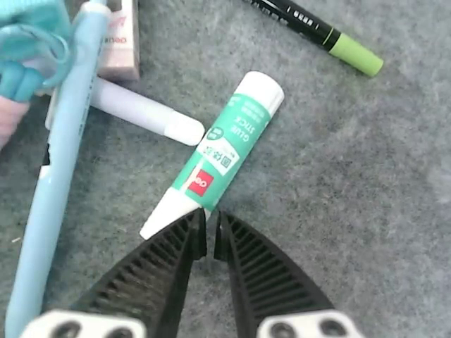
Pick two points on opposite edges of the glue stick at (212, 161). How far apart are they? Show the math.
True span ≈ 1.9 cm
Opposite edges: (196, 150), (233, 176)
Span in pixels = √((233 - 196)² + (176 - 150)²) = 45 px
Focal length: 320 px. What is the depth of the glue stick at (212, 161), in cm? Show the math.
Distance from the camera = focal length × true span / span in pixels = 320 × 1.9 / 45 = 13.5 cm
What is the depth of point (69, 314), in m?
0.073
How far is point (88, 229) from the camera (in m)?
0.132
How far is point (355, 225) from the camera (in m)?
0.148
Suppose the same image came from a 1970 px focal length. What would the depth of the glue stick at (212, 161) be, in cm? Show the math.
Distance from the camera = focal length × true span / span in pixels = 1970 × 1.9 / 45 = 83.2 cm
